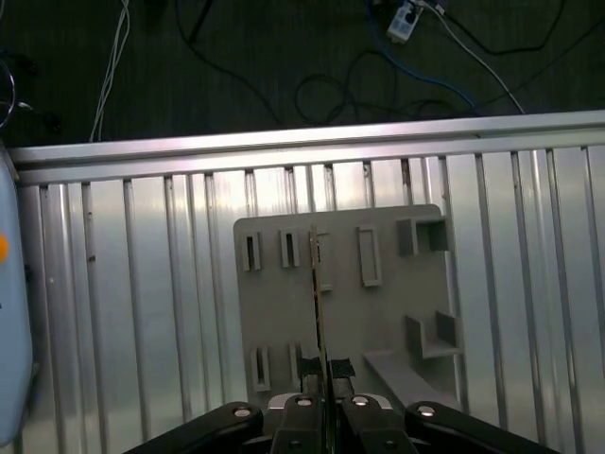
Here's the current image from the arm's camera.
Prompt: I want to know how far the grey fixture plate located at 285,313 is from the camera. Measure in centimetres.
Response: about 36.4 cm

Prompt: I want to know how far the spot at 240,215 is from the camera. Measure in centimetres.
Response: about 37.3 cm

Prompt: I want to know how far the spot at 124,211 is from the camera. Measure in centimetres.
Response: about 36.6 cm

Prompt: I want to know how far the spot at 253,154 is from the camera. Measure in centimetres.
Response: about 37.7 cm

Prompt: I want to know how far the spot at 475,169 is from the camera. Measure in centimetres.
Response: about 38.9 cm

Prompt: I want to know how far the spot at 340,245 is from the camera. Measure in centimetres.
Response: about 36.9 cm

